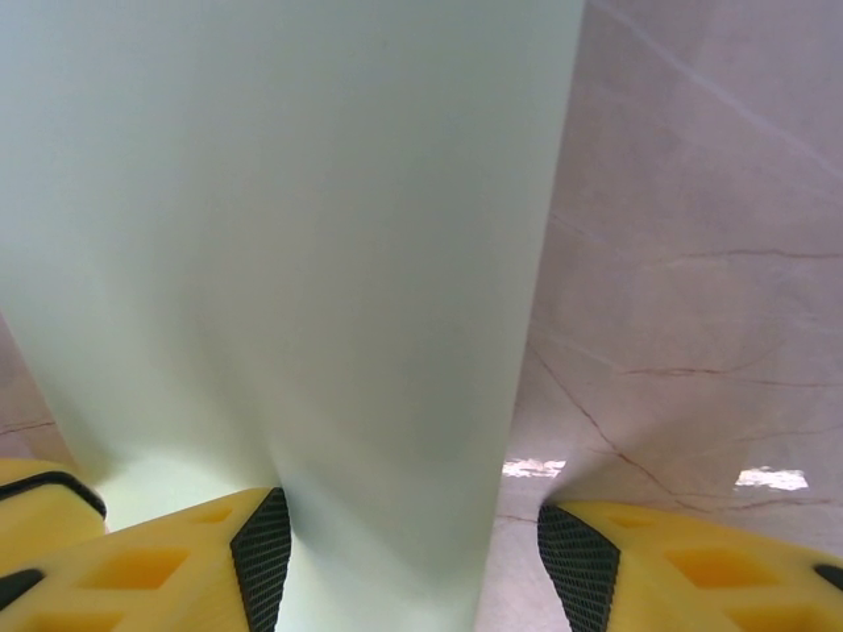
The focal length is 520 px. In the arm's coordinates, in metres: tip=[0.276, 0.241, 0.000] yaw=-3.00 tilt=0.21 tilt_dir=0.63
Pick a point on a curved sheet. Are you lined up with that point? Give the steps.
Curved sheet: at (290, 237)
Going straight down, the gripper lands at: (423, 512)
Offset right in the picture: about -0.017 m
Offset up in the picture: about 0.053 m
Picture right, in the arm's axes = (cos(yaw), sin(yaw)) = (cos(-3.00), sin(-3.00)) = (-0.990, -0.141)
Picture up, in the arm's axes = (-sin(yaw), cos(yaw)) = (0.141, -0.990)
Move = offset right * picture right + offset up * picture up = -0.017 * (-0.990, -0.141) + 0.053 * (0.141, -0.990) = (0.024, -0.050) m
New position = tip + move = (0.276, 0.241) + (0.024, -0.050) = (0.300, 0.191) m
Length of the move = sqrt(0.024^2 + (-0.050)^2) = 0.055 m
Lined up (within 0.02 m)? 0.055 >= 0.02, so no
